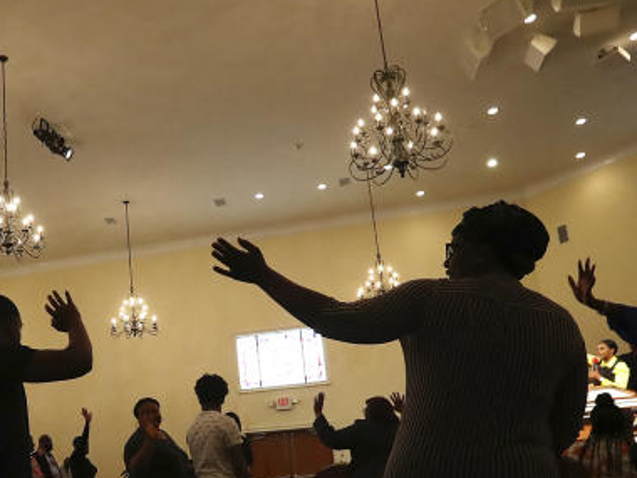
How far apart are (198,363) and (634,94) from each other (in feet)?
24.1

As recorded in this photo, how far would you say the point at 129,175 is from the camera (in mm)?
10301

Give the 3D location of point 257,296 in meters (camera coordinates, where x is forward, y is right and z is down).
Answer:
(12.97, -1.11, 1.02)

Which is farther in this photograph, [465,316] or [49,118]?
[49,118]

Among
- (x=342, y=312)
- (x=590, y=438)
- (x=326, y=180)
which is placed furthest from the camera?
(x=326, y=180)

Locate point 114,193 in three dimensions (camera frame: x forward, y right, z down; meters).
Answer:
(10.80, -3.07, -0.69)

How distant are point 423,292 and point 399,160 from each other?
5561 millimetres

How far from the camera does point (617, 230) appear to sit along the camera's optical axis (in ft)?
40.8

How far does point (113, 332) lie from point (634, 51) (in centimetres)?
788

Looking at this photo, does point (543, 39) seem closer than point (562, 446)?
No

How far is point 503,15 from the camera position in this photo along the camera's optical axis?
795cm

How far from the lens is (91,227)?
1194 cm

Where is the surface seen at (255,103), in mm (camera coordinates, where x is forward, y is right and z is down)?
(9039, -809, -1568)

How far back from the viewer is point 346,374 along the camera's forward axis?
12.7m

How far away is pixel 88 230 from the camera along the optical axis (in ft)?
39.6

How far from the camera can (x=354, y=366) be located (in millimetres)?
12747

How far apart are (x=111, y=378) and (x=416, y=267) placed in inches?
222

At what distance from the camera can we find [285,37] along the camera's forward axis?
785 cm

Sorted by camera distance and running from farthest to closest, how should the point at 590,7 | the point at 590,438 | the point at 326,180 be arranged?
the point at 326,180 → the point at 590,7 → the point at 590,438

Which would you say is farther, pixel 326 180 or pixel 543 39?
pixel 326 180

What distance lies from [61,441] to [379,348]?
19.1 feet

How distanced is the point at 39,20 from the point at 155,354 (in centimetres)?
729

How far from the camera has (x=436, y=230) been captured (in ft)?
44.2
